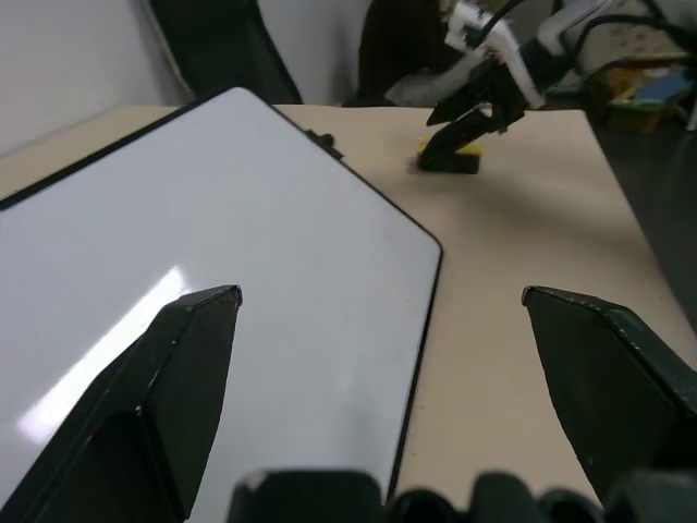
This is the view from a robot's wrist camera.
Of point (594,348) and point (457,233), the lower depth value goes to point (594,348).
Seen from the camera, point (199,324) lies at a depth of 7 centimetres.
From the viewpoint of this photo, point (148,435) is 6 centimetres away.
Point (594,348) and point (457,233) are 31 centimetres apart.
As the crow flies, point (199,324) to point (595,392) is 7 centimetres.
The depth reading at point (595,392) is 7 centimetres.
